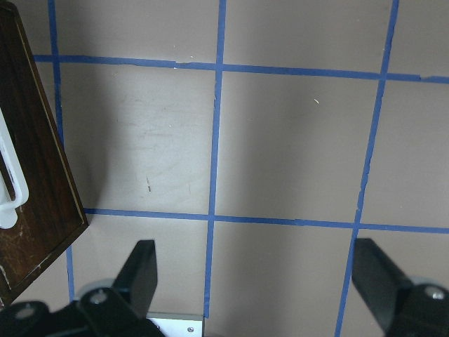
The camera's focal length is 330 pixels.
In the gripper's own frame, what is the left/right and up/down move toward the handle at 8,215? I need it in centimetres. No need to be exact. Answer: left by 26 centimetres and down by 6 centimetres
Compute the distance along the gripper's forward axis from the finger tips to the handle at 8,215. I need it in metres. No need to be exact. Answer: 0.19 metres
